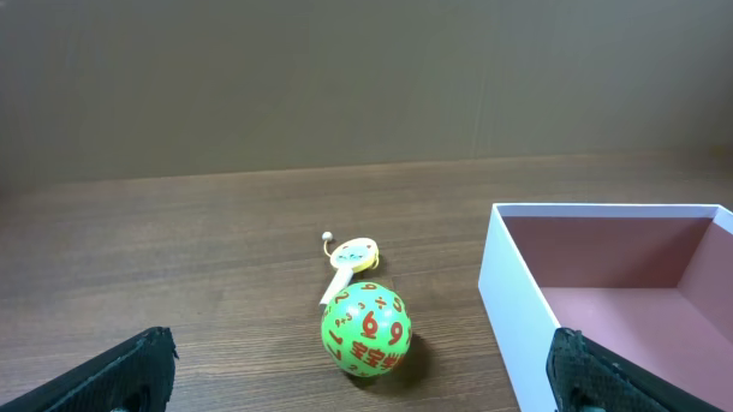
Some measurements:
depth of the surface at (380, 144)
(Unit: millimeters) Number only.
625
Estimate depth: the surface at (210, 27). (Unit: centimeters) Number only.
51.2
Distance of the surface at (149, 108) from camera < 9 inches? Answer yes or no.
No.
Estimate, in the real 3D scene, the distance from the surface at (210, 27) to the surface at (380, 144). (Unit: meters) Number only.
0.289
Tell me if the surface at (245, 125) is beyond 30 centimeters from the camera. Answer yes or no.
Yes.
